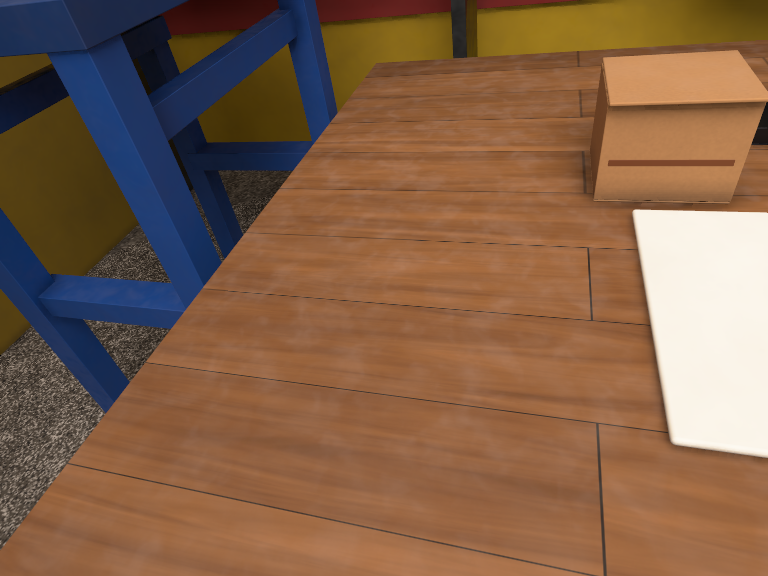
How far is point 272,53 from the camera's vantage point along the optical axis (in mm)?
1163

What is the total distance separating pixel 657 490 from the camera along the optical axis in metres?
0.430

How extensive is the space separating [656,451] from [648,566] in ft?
0.342

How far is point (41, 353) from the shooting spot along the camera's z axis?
186.7 cm

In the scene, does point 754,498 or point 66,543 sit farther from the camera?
point 66,543

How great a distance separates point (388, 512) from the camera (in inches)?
17.63

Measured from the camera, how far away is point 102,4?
66.7 cm

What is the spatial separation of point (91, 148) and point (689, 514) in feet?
8.177

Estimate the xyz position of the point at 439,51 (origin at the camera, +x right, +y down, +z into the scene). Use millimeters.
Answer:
(238, -1013, 2158)

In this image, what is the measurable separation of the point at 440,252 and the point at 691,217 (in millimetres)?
342

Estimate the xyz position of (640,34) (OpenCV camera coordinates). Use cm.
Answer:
(98.2, -97.1, 192.9)

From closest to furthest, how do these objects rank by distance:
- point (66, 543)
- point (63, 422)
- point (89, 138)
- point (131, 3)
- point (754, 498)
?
point (754, 498), point (66, 543), point (131, 3), point (63, 422), point (89, 138)

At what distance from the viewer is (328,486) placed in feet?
1.556

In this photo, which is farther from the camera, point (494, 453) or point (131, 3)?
point (131, 3)

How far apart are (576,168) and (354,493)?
64.3 centimetres

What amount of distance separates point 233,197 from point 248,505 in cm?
229.7

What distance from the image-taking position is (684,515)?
0.412 metres

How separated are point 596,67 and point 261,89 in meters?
1.788

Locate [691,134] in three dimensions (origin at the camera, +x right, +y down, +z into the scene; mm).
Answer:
(404, -202, 662)

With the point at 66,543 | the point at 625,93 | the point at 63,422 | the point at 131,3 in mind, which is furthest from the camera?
the point at 63,422

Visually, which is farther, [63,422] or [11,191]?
[11,191]

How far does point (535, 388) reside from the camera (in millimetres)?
525

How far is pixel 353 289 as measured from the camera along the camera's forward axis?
0.685 m
